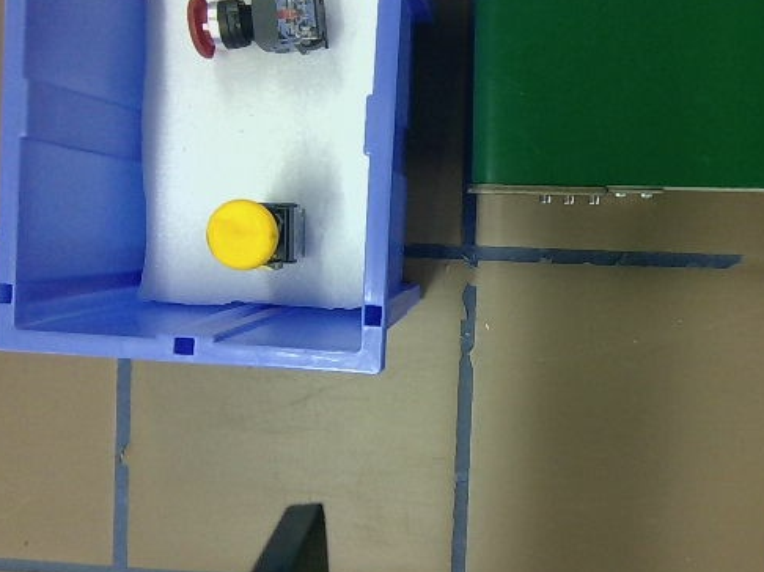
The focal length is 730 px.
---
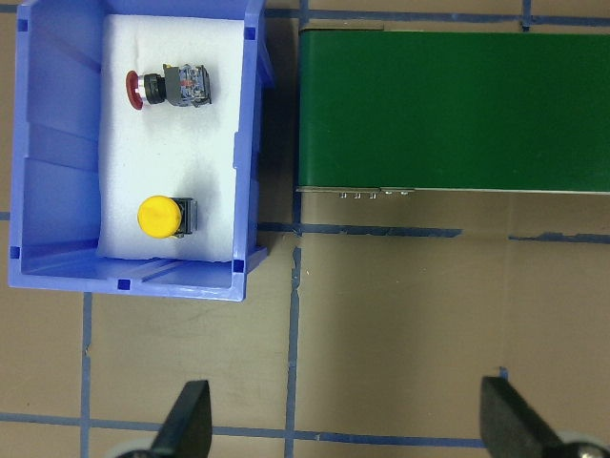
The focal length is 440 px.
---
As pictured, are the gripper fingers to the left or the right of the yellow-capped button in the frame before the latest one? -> right
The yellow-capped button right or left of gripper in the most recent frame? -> left
